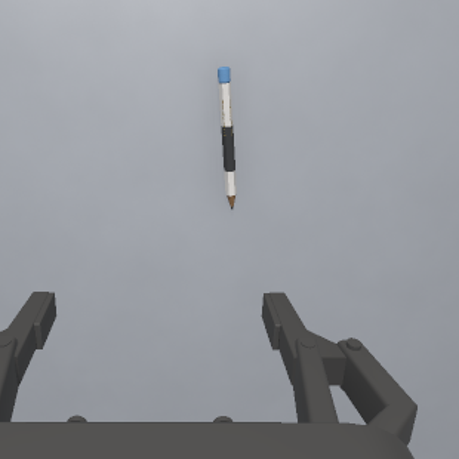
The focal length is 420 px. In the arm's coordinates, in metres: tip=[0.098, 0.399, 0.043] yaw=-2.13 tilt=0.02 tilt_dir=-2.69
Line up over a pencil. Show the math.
Pencil: pixel (227, 133)
Spot straight below the gripper: (161, 186)
Gap right in the image ≈ 0.044 m
Gap up in the image ≈ 0.041 m
Image right, in the arm's axes = (cos(yaw), sin(yaw)) = (cos(-2.13), sin(-2.13)) = (-0.531, -0.848)
Image up, in the arm's axes = (-sin(yaw), cos(yaw)) = (0.848, -0.531)
Move = gap right * image right + gap up * image up = 0.044 * (-0.531, -0.848) + 0.041 * (0.848, -0.531) = (0.011, -0.059) m
Target = tip + move = (0.098, 0.399) + (0.011, -0.059) = (0.109, 0.340) m
Distance to move = sqrt(0.011^2 + (-0.059)^2) = 0.060 m
Lined up already (within 0.02 m)? 0.060 >= 0.02, so no
